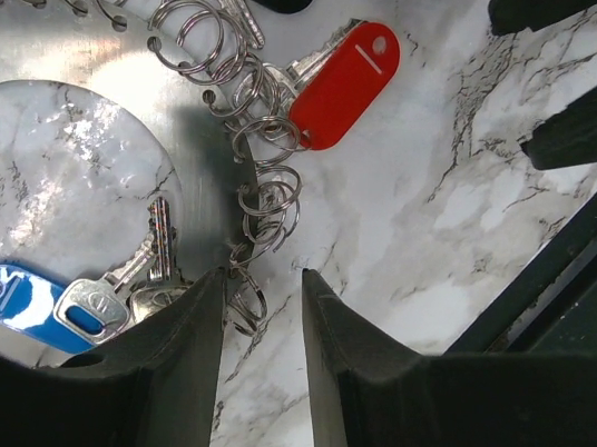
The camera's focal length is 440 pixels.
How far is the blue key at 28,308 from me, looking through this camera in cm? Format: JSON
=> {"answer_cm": 15.1}
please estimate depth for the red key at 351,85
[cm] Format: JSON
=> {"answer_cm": 15.1}
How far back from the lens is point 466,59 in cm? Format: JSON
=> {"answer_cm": 16.1}
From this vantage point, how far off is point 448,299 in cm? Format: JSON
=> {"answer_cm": 19.5}
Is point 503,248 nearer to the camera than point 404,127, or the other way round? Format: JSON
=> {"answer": "point 404,127"}
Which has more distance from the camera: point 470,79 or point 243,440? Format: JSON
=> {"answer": "point 243,440"}
